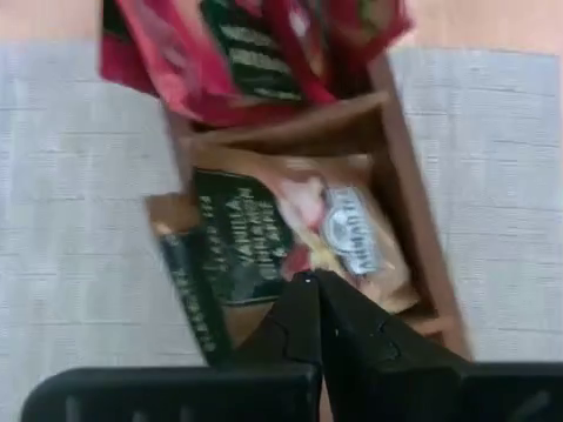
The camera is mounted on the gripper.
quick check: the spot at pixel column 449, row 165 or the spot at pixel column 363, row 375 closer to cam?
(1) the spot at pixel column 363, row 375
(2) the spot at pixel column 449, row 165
(1)
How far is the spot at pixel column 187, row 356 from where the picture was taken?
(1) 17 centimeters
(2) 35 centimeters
(1)
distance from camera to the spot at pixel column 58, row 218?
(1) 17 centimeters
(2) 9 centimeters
(1)
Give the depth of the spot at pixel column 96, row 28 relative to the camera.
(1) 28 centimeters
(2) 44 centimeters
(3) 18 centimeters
(3)
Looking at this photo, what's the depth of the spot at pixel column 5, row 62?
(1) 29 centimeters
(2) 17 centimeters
(2)
